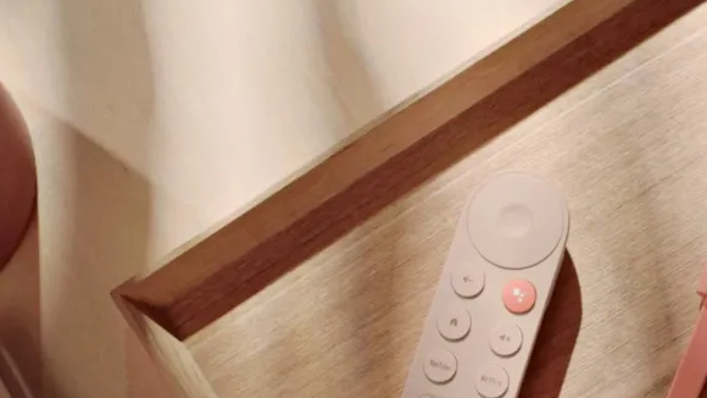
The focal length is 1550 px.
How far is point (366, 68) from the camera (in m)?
0.58
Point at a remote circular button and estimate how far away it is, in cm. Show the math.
Position in the image: (516, 220)
Endpoints: (472, 242), (561, 197)
Span in pixels = sqrt((561 - 472)^2 + (242 - 197)^2) = 100 px
True span: about 3.6 cm
Distance = focal length * true span / span in pixels = 1550 * 3.6 / 100 = 55.8 cm
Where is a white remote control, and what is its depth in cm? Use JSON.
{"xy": [477, 338], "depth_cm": 55.2}
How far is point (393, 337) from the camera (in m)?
0.56
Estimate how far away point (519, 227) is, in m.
0.55
